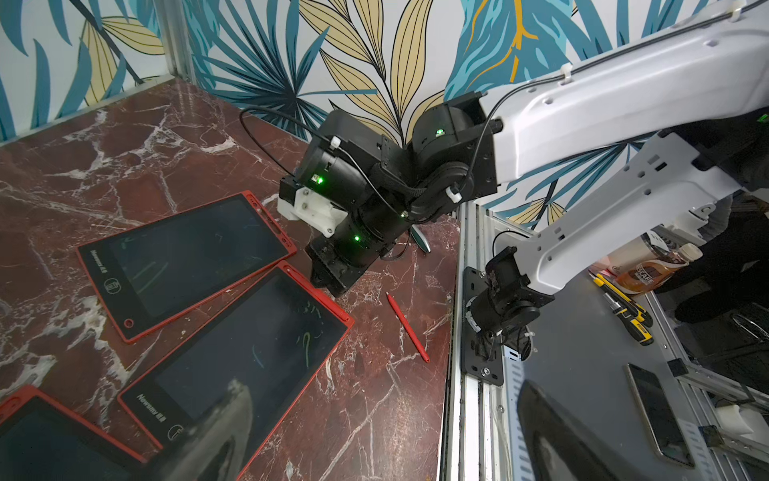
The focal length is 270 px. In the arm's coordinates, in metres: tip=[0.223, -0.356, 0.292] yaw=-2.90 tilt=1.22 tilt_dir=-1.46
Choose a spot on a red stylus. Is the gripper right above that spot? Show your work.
Red stylus: at (407, 326)
Going straight down, the gripper lands at: (297, 460)
Gap right in the picture: about 0.137 m
Gap up in the picture: about 0.162 m
Picture right, in the arm's axes = (cos(yaw), sin(yaw)) = (cos(-2.90), sin(-2.90)) = (-0.971, -0.239)
Picture up, in the arm's axes = (-sin(yaw), cos(yaw)) = (0.239, -0.971)
Move = gap right * picture right + gap up * picture up = 0.137 * (-0.971, -0.239) + 0.162 * (0.239, -0.971) = (-0.094, -0.190) m
Target = tip + move = (0.223, -0.356) + (-0.094, -0.190) = (0.129, -0.546) m
Distance to move = sqrt((-0.094)^2 + (-0.190)^2) = 0.212 m
Lined up (within 0.02 m)? 0.212 >= 0.02, so no
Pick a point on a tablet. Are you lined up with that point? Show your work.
Tablet: at (158, 267)
Going straight down, the gripper lands at: (297, 460)
Gap right in the picture: about -0.217 m
Gap up in the picture: about 0.182 m
Picture right, in the arm's axes = (cos(yaw), sin(yaw)) = (cos(-2.90), sin(-2.90)) = (-0.971, -0.239)
Picture up, in the arm's axes = (-sin(yaw), cos(yaw)) = (0.239, -0.971)
Move = gap right * picture right + gap up * picture up = -0.217 * (-0.971, -0.239) + 0.182 * (0.239, -0.971) = (0.254, -0.125) m
Target = tip + move = (0.223, -0.356) + (0.254, -0.125) = (0.477, -0.481) m
Distance to move = sqrt(0.254^2 + (-0.125)^2) = 0.283 m
Lined up (within 0.02 m)? 0.283 >= 0.02, so no
